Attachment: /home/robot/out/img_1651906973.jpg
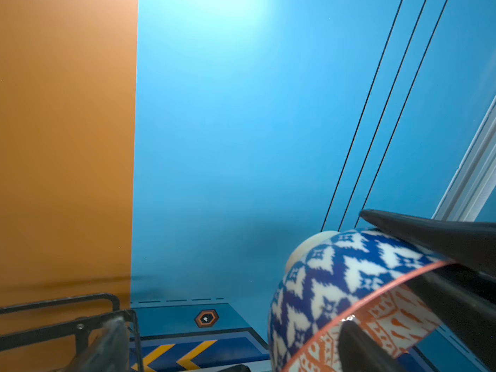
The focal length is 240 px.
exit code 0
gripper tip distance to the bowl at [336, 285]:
1.9 in
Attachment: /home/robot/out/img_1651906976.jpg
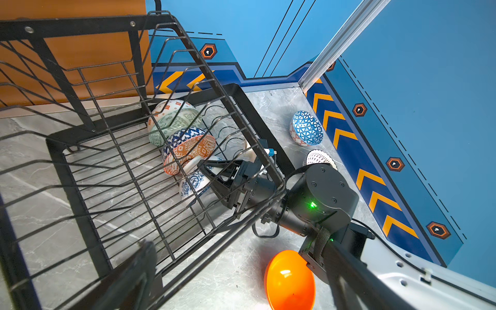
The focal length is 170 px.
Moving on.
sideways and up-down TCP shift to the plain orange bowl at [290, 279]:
right: 4.3 in, down: 12.3 in
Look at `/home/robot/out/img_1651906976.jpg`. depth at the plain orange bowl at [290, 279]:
14.9 in
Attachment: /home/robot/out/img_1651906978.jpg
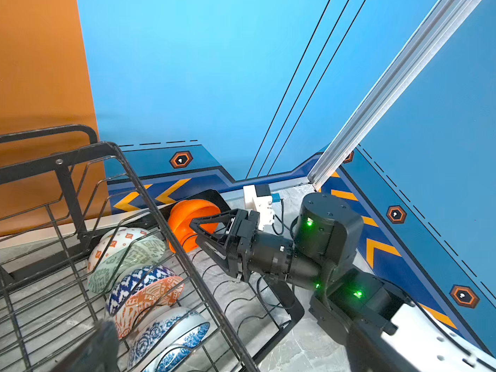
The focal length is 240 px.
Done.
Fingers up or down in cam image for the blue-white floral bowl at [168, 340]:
down
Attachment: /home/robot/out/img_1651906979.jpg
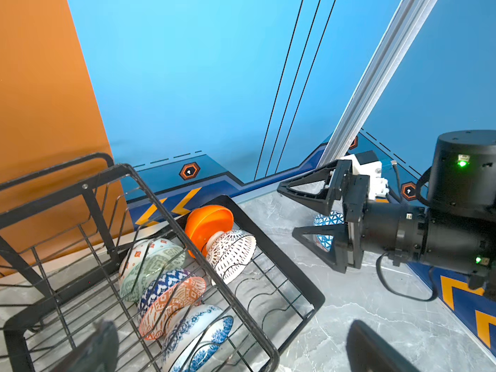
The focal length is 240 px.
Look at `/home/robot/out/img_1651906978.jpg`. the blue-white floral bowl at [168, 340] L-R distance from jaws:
left: 3.0 in
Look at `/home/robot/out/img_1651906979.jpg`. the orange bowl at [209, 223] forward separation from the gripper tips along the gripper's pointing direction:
12.9 in
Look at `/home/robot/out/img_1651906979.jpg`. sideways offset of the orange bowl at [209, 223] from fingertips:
left: 1.7 in
